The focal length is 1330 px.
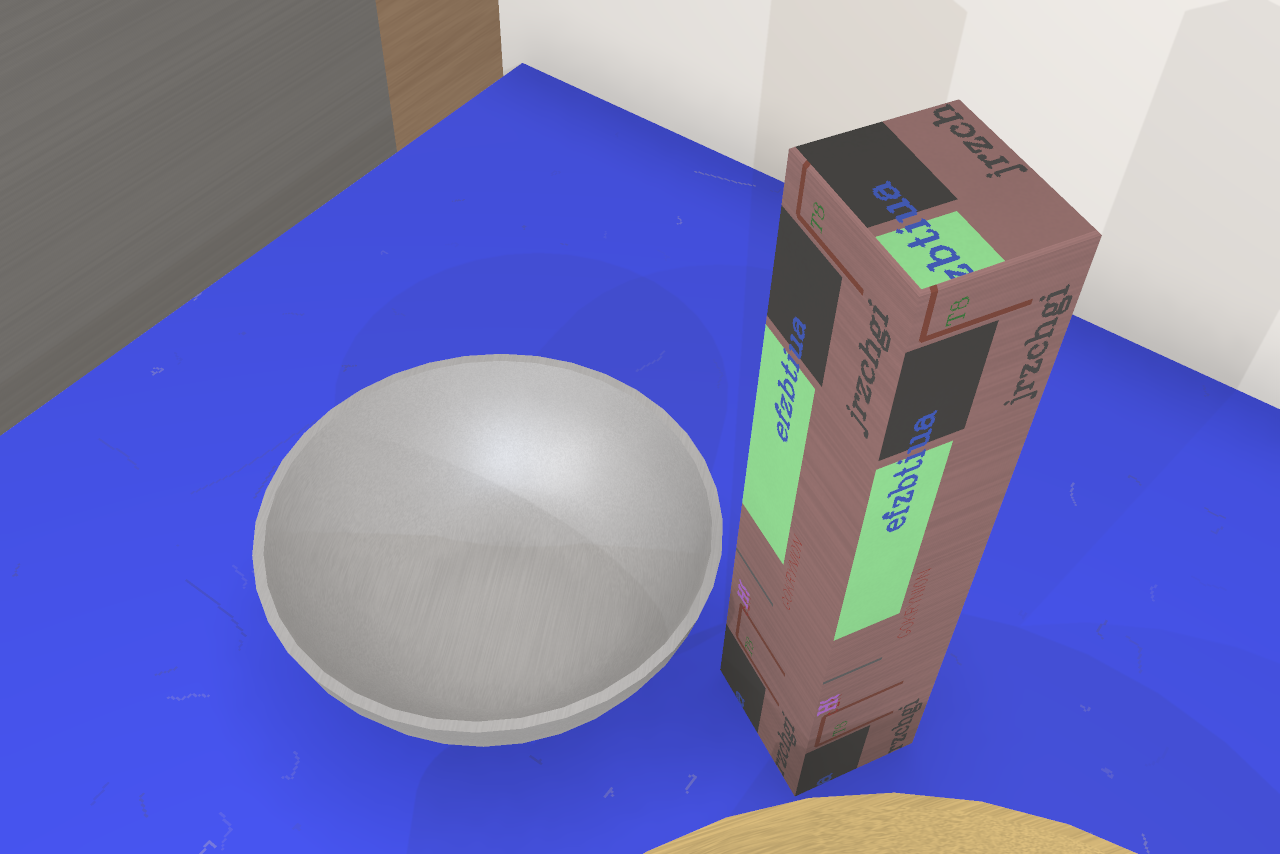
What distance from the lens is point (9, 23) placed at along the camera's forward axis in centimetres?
50.5

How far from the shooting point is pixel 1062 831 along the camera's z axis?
316mm

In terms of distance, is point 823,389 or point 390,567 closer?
point 823,389

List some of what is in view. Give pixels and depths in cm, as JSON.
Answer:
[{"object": "bowl", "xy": [488, 548], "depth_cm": 41.6}]

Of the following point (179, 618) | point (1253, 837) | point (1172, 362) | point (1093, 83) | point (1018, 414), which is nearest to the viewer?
point (1018, 414)

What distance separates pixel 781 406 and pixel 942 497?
40 millimetres

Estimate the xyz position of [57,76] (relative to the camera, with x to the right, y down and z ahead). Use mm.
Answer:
(-234, -141, 533)

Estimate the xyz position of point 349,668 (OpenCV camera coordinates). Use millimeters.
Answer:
(-81, 67, 370)

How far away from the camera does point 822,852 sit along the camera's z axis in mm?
322

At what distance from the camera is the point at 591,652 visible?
39.1cm

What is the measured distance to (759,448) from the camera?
1.018ft

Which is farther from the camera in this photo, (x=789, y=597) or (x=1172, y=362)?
(x=1172, y=362)

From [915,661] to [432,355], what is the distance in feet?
0.715

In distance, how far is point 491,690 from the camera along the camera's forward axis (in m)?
0.383

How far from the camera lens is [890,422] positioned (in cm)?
24.9

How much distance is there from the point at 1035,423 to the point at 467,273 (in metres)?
0.215

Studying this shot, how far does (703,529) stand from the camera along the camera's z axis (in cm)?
37.7

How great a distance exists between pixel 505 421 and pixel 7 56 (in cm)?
26.2
